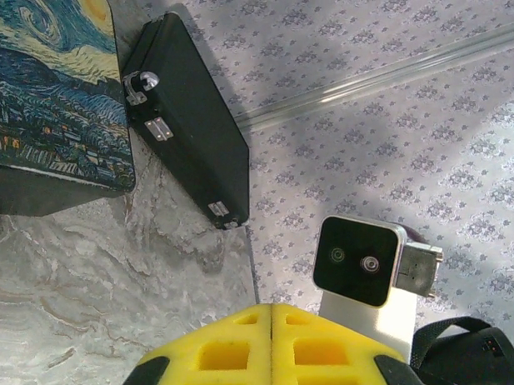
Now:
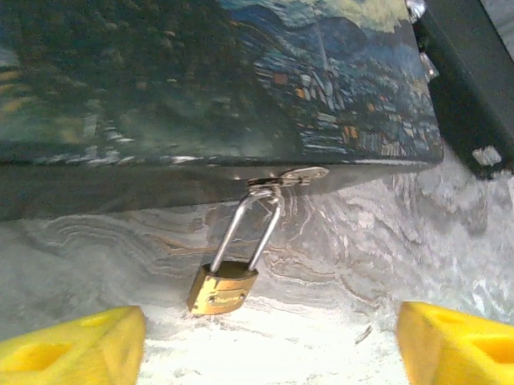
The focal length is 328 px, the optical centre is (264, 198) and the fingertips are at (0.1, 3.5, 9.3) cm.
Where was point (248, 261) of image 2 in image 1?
out of view
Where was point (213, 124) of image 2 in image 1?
out of view
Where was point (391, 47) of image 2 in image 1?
[88, 93]
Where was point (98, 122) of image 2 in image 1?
out of view
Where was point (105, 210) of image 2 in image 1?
out of view
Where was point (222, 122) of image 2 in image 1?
out of view
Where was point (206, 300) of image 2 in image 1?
out of view
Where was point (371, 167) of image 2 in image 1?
[40, 177]
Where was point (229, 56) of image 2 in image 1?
out of view
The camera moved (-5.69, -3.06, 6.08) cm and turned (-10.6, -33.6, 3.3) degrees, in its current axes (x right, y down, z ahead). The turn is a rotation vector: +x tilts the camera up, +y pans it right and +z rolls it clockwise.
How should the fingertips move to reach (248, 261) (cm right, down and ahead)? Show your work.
In image 1: out of view, so can't triangulate
Depth ≈ 19.5 cm
Right of the camera = (x - centre x) · depth / focal length = (248 - 264) · 19.5 / 328 = -1.0 cm
Down from the camera = (y - centre y) · depth / focal length = (261 - 198) · 19.5 / 328 = 3.7 cm
Offset = (right, down, depth) - fingertips = (-1.0, 3.7, 19.5) - (0.1, 3.5, 9.3) = (-1.1, 0.2, 10.2) cm
Would closing now pinch that exact spot? no
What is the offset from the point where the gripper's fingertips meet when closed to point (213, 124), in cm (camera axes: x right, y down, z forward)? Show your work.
In image 1: out of view, so can't triangulate
Depth ≈ 9.4 cm
Right of the camera = (x - centre x) · depth / focal length = (213 - 264) · 9.4 / 328 = -1.5 cm
Down from the camera = (y - centre y) · depth / focal length = (124 - 198) · 9.4 / 328 = -2.1 cm
Offset = (right, down, depth) - fingertips = (-1.5, -2.1, 9.4) - (0.1, 3.5, 9.3) = (-1.6, -5.6, 0.1) cm
Would closing now pinch that exact spot? no
